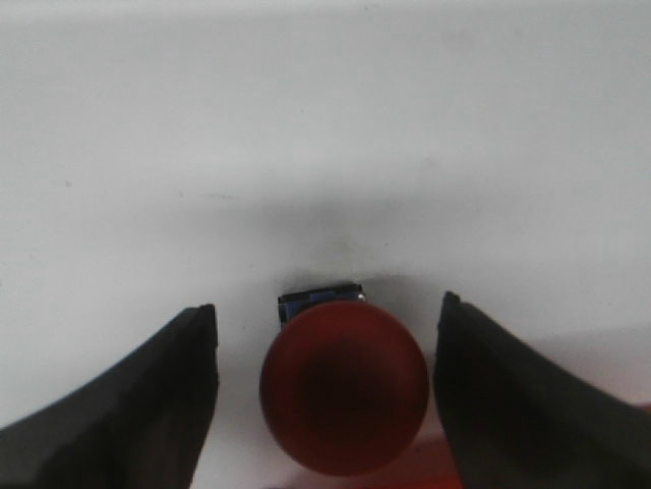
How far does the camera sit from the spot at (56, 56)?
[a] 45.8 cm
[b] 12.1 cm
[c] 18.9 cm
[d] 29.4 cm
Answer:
[c]
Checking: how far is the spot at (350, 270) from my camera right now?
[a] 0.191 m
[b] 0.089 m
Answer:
[a]
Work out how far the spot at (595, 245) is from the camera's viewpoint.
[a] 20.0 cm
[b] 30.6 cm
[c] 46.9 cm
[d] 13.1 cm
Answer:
[a]
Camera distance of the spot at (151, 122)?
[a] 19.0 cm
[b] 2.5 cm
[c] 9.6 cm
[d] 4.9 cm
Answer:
[a]
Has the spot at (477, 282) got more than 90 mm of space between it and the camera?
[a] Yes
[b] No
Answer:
[a]
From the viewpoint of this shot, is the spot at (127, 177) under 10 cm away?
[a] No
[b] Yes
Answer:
[a]
